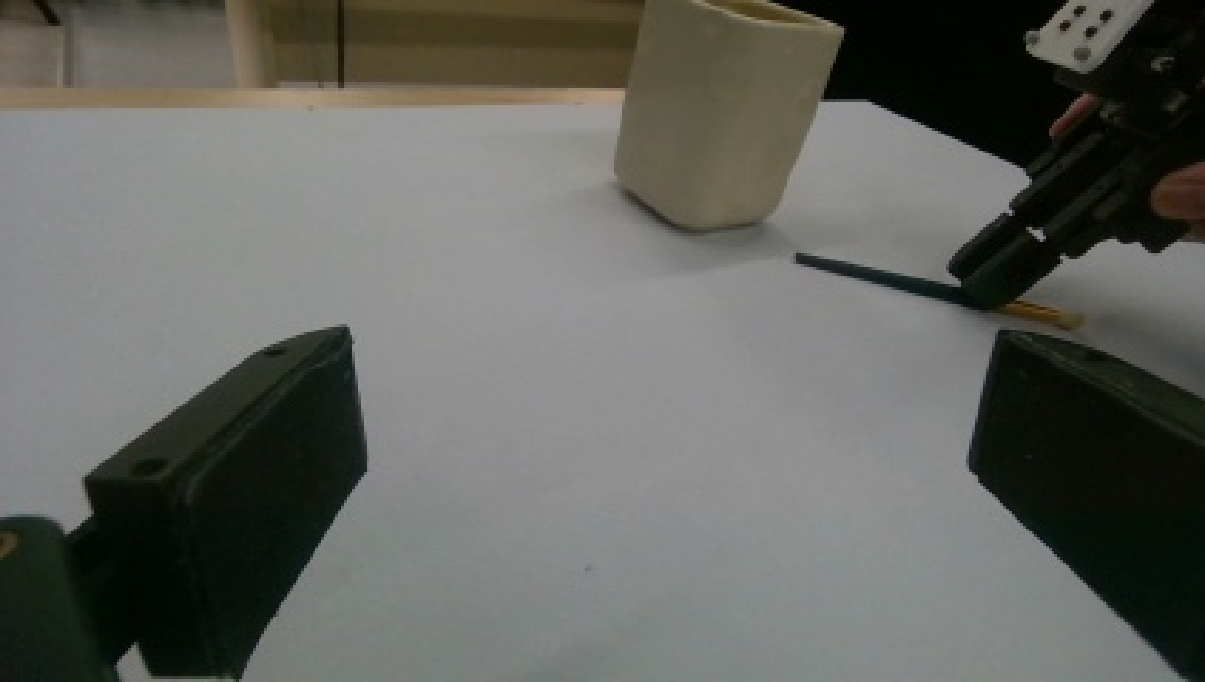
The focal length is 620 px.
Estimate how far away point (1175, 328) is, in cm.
35.9
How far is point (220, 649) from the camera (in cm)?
6.1
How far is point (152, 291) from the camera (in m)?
0.216
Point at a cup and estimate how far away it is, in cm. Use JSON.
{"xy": [734, 58], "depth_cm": 27.8}
